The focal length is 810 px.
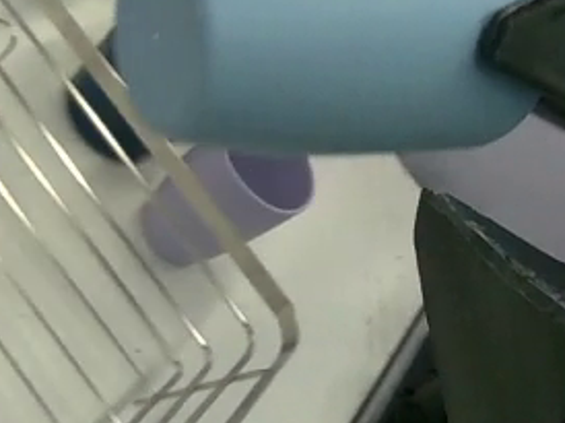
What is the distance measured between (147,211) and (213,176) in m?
0.078

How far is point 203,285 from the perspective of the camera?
569 mm

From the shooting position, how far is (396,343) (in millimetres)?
671

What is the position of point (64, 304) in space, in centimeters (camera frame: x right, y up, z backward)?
(-13.1, -5.5, -48.5)

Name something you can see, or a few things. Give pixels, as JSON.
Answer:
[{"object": "dark cup", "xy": [97, 110]}]

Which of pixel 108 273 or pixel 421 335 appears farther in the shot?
pixel 421 335

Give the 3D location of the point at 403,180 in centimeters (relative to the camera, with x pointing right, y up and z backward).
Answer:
(12.0, 3.2, -81.8)

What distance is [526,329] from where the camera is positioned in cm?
10.1

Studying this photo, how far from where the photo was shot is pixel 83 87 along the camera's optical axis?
21.62 inches

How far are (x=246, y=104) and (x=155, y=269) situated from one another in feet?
1.200

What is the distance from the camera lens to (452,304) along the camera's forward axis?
0.128m

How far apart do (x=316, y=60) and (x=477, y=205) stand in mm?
710

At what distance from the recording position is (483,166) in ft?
2.799

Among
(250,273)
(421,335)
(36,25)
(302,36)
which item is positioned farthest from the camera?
(421,335)

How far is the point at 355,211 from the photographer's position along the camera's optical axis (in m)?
0.734

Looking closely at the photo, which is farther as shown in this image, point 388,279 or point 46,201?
point 388,279

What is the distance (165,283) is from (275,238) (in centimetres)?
12.4

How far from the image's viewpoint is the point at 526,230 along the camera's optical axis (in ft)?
2.832
